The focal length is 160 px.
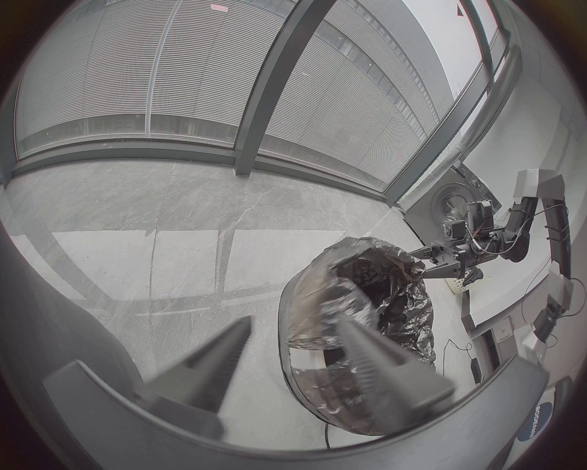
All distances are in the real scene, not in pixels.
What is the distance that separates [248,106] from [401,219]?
159.7 centimetres

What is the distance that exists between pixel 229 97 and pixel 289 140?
365 mm

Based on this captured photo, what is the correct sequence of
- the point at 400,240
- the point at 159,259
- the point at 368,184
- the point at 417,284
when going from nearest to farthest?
the point at 417,284 → the point at 159,259 → the point at 400,240 → the point at 368,184

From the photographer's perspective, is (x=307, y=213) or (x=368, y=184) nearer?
(x=307, y=213)

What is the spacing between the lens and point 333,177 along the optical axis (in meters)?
1.038

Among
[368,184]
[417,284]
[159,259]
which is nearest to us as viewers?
[417,284]

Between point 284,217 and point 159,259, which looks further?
point 284,217

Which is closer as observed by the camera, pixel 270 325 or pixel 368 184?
pixel 270 325

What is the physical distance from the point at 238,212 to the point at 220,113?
463 millimetres

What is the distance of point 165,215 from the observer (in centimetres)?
37.1

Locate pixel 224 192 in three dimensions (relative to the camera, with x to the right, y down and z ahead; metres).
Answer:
(-0.252, -0.158, 0.541)

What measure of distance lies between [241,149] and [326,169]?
60.8cm

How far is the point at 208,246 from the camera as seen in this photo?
15.12 inches

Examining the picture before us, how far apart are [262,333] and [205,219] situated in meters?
0.347

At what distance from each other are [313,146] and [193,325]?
0.953m

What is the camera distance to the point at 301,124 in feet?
2.290

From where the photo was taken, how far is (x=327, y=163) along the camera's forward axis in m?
0.968

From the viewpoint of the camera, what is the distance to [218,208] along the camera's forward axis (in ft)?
1.571

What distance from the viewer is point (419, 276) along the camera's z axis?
192 mm

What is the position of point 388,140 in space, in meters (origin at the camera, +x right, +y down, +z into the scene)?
(0.698, -0.694, 0.946)

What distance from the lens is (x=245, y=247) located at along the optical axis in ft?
1.429

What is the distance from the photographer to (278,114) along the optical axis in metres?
0.621

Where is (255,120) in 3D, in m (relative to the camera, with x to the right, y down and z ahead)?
(-0.142, -0.430, 0.501)
